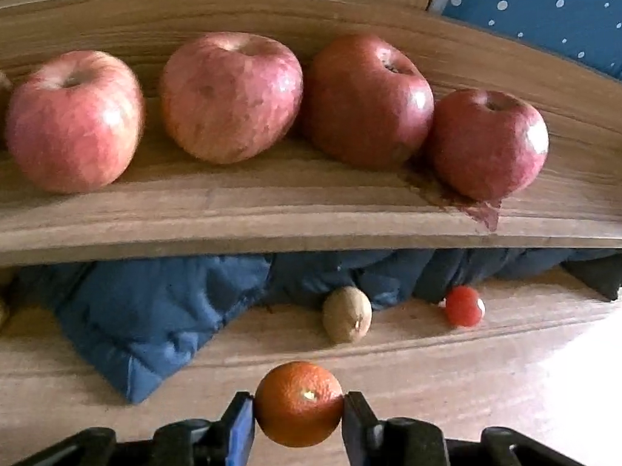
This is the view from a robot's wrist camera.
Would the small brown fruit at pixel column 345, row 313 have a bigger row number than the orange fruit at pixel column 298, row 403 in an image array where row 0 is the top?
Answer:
no
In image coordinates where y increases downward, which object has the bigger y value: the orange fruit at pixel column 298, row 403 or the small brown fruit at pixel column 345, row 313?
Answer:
the orange fruit
